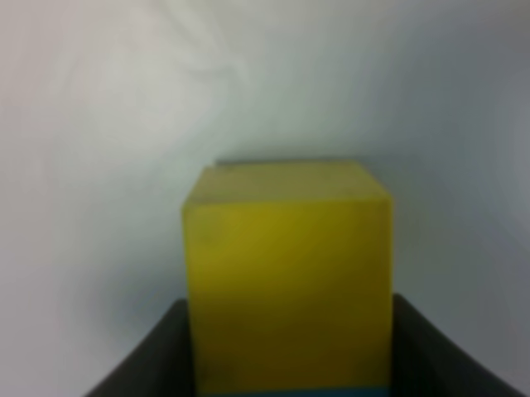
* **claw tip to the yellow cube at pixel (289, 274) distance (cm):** 2.1
